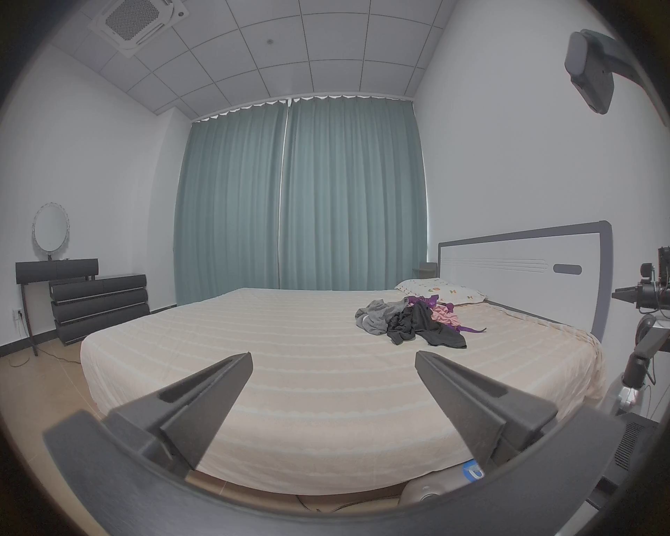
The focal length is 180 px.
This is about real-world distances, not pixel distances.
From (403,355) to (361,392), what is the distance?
0.217 m

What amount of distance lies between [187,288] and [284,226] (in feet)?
5.387

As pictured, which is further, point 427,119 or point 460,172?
point 427,119

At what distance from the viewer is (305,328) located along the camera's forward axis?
747 millimetres

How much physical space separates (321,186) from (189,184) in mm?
1922

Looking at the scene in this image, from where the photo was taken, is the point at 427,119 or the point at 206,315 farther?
the point at 427,119

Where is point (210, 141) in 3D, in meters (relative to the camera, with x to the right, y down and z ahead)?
(-1.771, -1.810, 1.940)

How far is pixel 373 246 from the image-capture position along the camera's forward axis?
6.450ft

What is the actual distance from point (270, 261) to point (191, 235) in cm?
125.8

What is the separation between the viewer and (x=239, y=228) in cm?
198.7

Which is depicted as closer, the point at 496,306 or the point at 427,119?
the point at 496,306

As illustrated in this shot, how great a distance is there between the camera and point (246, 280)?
2.020 metres

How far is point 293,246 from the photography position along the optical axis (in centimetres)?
198.2

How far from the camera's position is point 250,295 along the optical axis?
1397mm

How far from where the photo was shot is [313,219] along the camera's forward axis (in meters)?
1.961

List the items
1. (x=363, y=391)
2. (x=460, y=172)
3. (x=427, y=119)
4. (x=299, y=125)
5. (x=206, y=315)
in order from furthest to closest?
(x=299, y=125)
(x=427, y=119)
(x=460, y=172)
(x=206, y=315)
(x=363, y=391)

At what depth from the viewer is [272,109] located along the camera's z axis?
1890 millimetres

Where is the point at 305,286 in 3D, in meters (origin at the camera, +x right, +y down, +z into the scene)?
(-0.313, 0.211, 2.002)

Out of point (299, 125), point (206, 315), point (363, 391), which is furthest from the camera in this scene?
point (299, 125)

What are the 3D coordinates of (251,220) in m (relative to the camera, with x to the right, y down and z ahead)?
(-0.963, -0.553, 1.977)

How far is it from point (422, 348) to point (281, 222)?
6.094 feet

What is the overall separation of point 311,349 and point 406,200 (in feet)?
6.405

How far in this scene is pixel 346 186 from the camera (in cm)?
193.2
